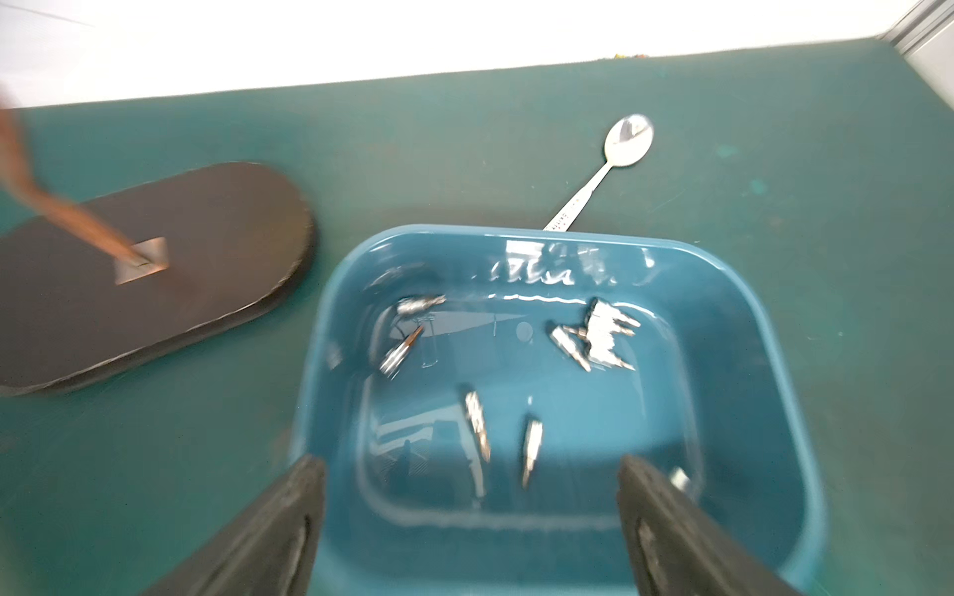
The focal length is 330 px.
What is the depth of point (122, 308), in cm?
21.1
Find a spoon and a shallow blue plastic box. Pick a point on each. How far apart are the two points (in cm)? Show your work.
Spoon: pixel (627, 143), depth ≈ 29.5 cm
Shallow blue plastic box: pixel (435, 524), depth ≈ 19.1 cm
Offset across the image ≈ 29.3 cm
Depth offset = 29.5 − 19.1 = 10.4 cm
Distance = √(offset across the image² + depth offset²) = √(29.3² + 10.4²) = 31.1 cm
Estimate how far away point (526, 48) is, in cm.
32.6
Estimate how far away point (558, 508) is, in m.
0.199
